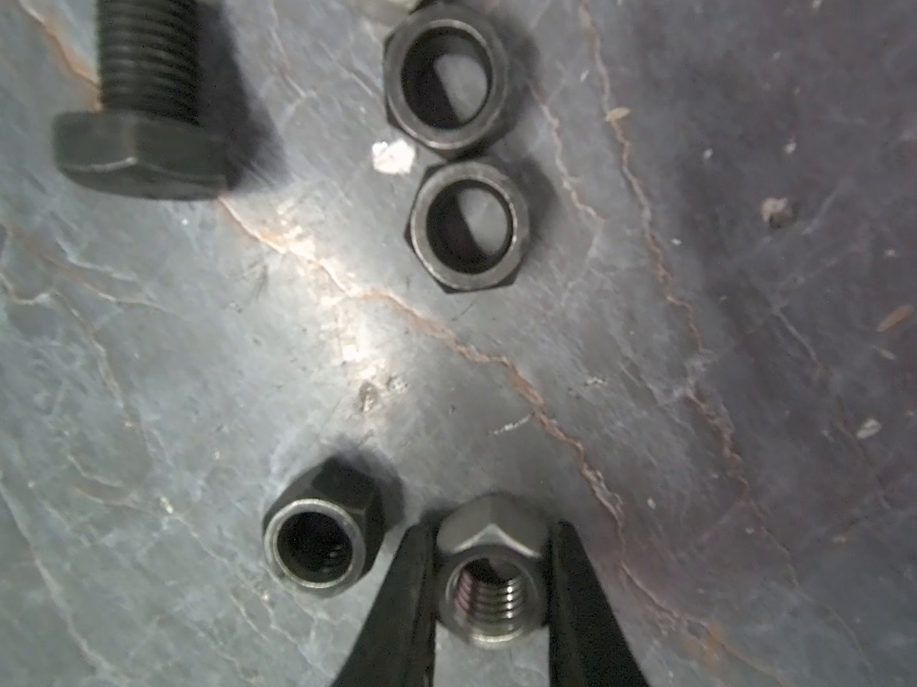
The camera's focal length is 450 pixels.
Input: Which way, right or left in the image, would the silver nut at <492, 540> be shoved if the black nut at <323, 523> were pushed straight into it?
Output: right
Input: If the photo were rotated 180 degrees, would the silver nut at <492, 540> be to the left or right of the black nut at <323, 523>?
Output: left
